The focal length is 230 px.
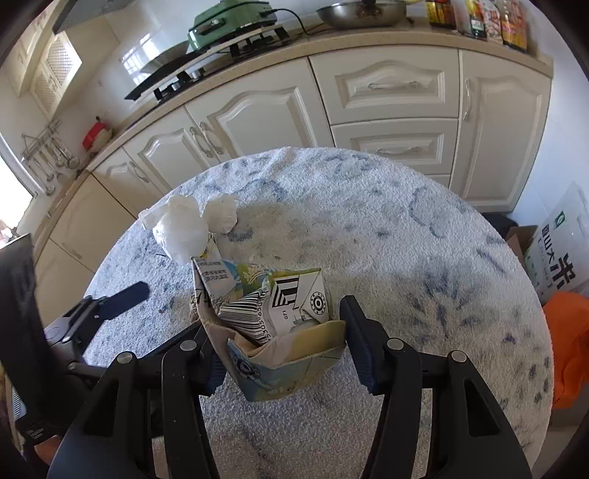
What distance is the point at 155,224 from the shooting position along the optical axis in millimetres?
146

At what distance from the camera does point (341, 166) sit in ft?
0.666

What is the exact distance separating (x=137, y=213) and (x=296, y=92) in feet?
3.760

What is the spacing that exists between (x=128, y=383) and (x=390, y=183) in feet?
0.690

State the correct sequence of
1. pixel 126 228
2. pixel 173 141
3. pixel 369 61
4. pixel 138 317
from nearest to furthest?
pixel 138 317, pixel 369 61, pixel 173 141, pixel 126 228

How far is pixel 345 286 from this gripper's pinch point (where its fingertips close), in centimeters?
3.7

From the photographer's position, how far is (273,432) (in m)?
0.101

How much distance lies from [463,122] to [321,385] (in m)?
0.737

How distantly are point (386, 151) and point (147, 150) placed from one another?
0.880m

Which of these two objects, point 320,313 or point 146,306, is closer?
point 320,313

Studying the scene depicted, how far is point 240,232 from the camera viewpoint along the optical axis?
0.201 m

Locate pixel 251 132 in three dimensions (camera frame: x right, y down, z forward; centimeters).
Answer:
(-11.5, -34.0, 64.1)

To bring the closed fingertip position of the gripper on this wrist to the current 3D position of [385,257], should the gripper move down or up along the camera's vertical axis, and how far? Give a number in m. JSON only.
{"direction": "up", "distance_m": 0.026}

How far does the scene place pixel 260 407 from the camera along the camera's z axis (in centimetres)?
11.3

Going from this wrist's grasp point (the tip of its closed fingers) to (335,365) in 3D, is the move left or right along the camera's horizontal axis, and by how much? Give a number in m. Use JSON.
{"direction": "right", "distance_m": 0.026}

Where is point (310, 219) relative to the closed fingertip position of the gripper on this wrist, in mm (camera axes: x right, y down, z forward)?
(16, -55, 53)

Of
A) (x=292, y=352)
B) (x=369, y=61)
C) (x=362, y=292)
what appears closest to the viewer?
(x=292, y=352)

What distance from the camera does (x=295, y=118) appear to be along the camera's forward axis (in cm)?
58.3

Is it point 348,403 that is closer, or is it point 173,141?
point 348,403

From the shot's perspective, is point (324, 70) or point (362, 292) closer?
point (362, 292)

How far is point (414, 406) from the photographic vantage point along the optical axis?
46 mm

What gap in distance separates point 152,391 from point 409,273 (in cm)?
14.9

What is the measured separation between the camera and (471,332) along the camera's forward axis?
9.3cm

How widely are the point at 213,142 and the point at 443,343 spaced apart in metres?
0.788

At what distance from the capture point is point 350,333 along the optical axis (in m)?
0.096

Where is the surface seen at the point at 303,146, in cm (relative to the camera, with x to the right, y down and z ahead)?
(4.4, -29.5, 66.4)

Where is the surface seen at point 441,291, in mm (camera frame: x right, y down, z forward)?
(93, 30, 114)
